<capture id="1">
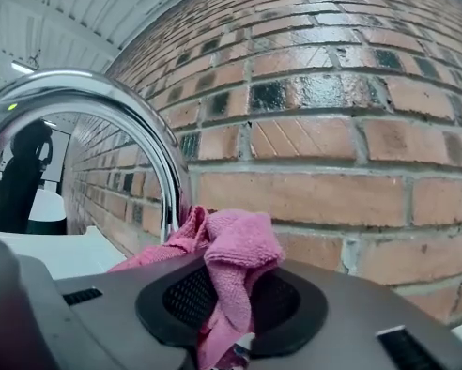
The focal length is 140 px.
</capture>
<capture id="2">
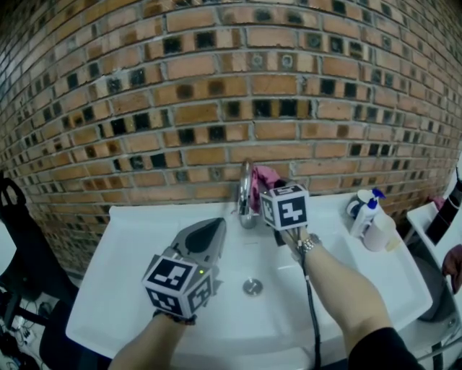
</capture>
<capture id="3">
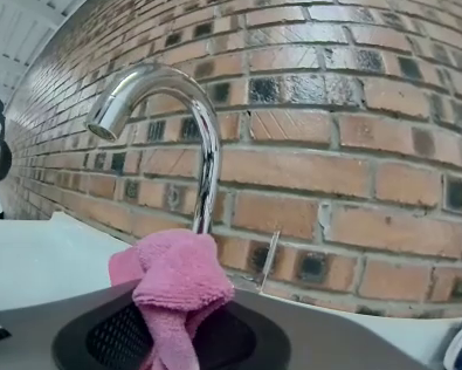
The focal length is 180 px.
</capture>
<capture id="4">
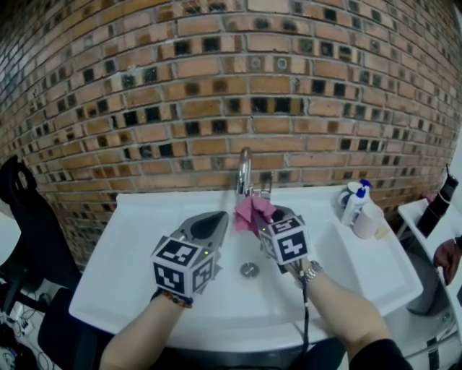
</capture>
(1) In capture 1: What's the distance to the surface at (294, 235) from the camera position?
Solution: Approx. 127 mm
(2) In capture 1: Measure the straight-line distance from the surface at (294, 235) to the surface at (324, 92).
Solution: Approx. 161 mm
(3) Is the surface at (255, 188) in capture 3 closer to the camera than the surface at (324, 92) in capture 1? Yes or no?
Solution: No
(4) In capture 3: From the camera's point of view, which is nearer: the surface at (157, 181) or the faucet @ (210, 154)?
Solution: The faucet @ (210, 154)
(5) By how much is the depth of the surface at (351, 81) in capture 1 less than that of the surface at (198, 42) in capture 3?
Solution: 205 mm
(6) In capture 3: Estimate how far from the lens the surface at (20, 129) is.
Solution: Approx. 713 mm
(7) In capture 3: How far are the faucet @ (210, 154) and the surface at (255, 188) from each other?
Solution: Approx. 97 mm
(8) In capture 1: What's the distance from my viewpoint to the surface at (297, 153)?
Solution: Approx. 134 mm
